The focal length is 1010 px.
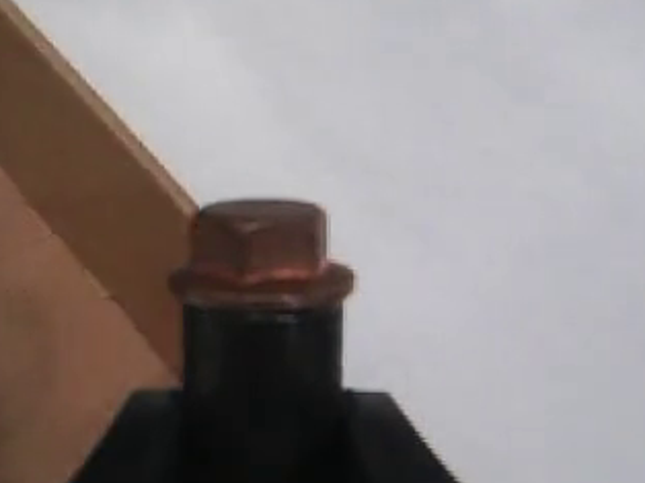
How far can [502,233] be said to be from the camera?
323mm

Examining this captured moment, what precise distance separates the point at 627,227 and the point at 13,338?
0.691 ft

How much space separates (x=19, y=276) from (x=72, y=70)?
55 mm

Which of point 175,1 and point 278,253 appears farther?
point 175,1

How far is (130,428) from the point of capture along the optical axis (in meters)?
0.104

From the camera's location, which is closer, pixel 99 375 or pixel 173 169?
pixel 99 375

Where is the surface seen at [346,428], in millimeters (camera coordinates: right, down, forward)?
(2, 19, 107)

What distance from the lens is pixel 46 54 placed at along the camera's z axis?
22.0cm

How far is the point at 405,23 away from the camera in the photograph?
13.88 inches

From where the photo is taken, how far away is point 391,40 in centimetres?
34.5

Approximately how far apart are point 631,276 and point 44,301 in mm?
193

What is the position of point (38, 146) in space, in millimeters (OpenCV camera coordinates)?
(-68, -23, 238)

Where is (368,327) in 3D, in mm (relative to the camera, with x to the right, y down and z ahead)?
(13, 24, 283)

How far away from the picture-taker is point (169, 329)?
24.2cm

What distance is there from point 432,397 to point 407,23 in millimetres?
138

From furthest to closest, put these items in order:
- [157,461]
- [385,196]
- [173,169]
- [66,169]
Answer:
[385,196]
[173,169]
[66,169]
[157,461]

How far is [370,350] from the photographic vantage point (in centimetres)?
28.0

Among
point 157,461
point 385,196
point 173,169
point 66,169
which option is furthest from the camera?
point 385,196

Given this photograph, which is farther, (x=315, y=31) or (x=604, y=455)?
(x=315, y=31)

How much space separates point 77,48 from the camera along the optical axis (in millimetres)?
286

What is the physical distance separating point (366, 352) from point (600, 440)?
74mm

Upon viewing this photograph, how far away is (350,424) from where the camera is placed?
10.7 cm

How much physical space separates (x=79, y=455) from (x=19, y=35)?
95 millimetres
